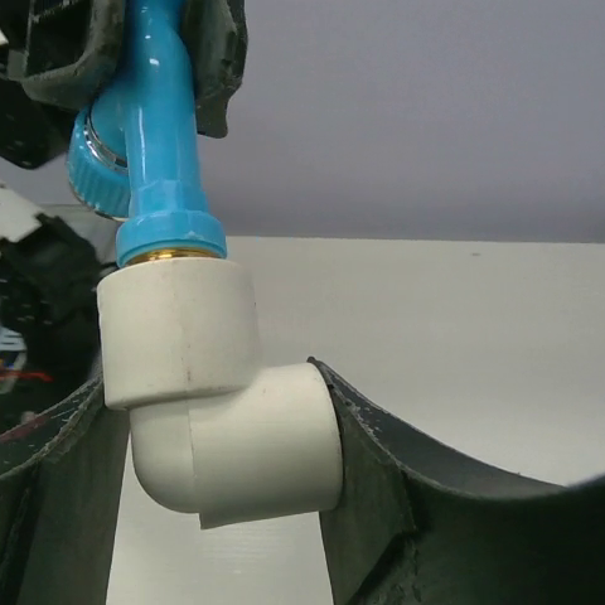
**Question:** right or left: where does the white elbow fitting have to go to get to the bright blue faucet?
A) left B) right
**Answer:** A

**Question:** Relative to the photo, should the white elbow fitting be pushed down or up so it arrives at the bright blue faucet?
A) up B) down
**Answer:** A

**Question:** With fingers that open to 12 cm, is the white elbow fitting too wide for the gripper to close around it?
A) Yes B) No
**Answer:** B

